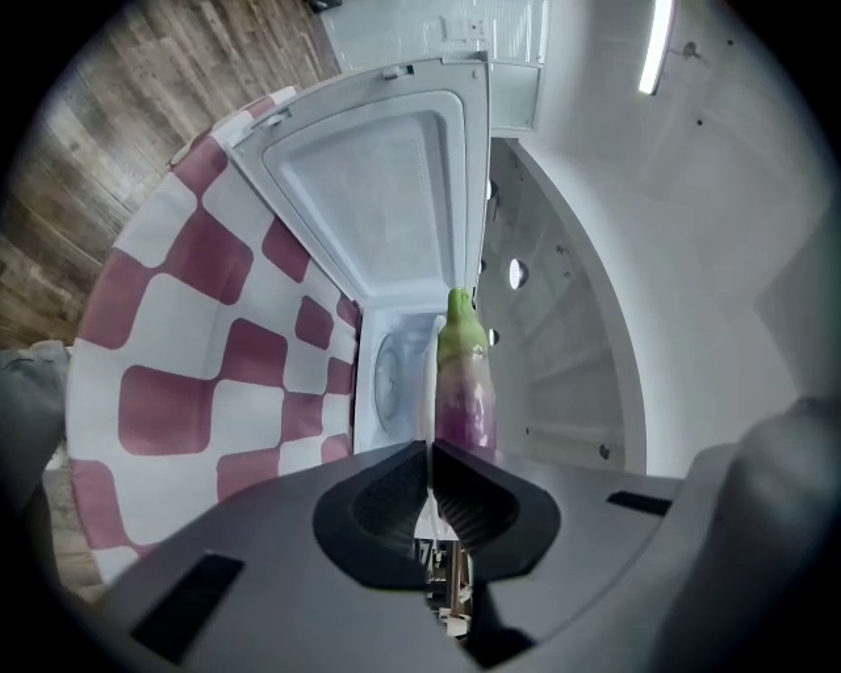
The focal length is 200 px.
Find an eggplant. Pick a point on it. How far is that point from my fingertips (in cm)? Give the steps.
Where the fingertips would meet: at (436, 431), depth ≈ 11.0 cm
Eggplant: at (463, 381), depth ≈ 11.1 cm
Forward = object depth − fingertip depth = 11.1 − 11.0 = 0.1 cm
Right of the fingertips ≈ 1.5 cm
Down from the fingertips ≈ -2.9 cm
Total distance = √(forward² + right² + down²) = √(0.1² + 1.5² + (-2.9)²) = 3.3 cm
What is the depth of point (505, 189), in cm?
477.5
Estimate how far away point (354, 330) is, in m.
0.417
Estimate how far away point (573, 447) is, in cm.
293.2
